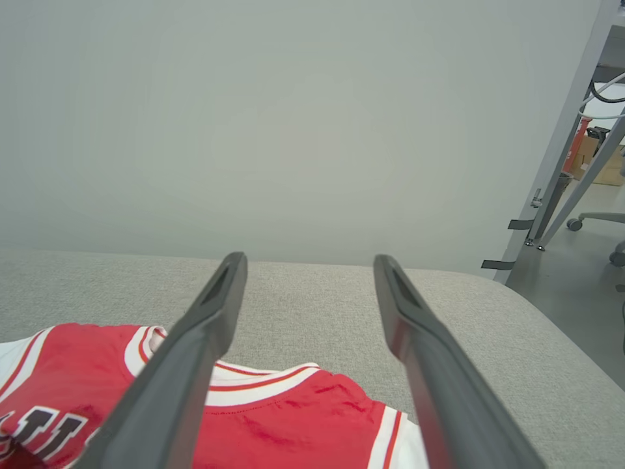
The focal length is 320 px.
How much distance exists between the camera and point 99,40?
0.453 metres

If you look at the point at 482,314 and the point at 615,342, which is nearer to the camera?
the point at 482,314

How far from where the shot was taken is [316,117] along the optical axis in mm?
495

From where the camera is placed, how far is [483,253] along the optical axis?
1.939 ft

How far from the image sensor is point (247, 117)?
49.8 cm

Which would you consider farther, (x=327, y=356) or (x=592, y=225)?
(x=592, y=225)

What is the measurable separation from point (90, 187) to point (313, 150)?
0.410m

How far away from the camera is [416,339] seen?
7.8 centimetres

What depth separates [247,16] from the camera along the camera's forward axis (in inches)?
17.22

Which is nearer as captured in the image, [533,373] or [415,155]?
[533,373]

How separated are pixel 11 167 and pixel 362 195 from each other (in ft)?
2.099

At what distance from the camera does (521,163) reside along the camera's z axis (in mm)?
518

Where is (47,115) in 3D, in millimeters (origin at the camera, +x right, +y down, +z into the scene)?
(-445, -200, 504)

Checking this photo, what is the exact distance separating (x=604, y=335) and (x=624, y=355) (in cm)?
8.9

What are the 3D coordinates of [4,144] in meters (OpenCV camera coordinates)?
(-0.549, -0.160, 0.528)

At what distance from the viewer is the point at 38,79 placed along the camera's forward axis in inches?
18.87

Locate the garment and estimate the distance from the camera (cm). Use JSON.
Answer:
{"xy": [286, 423], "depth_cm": 21.2}

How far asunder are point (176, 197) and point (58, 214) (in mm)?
248
